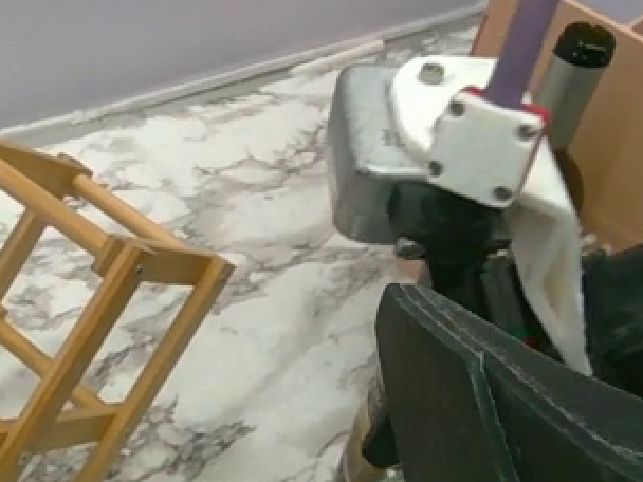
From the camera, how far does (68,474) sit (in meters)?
0.585

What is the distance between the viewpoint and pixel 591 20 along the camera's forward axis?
21.88 inches

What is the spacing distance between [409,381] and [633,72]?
46.1 cm

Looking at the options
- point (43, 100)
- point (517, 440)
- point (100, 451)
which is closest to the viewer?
point (517, 440)

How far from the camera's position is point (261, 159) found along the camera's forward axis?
0.832 metres

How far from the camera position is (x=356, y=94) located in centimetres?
22.1

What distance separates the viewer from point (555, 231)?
20.8 cm

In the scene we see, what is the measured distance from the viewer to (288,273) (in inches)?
29.24

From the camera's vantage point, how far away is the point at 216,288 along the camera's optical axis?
0.517 m

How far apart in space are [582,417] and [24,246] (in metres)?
0.501

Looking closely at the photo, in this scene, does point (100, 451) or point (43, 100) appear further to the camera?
point (43, 100)

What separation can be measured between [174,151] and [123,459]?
1.033 ft

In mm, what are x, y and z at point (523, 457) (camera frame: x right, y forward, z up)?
(21, 102, -23)

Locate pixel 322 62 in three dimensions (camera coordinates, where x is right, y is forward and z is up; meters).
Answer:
(-0.001, 0.958, 0.186)

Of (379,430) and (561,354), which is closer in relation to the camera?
(561,354)

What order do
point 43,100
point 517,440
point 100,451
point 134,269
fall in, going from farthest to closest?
point 43,100, point 100,451, point 134,269, point 517,440

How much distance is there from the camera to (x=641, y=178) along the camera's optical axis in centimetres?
58.5

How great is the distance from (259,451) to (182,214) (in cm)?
22.6

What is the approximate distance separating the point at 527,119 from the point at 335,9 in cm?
80.3

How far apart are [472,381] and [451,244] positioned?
93mm

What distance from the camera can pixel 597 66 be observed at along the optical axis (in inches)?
19.93

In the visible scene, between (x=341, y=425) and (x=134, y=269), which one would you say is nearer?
(x=134, y=269)

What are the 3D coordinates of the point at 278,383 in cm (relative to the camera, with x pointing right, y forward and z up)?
(-3.3, 67.0, -10.2)
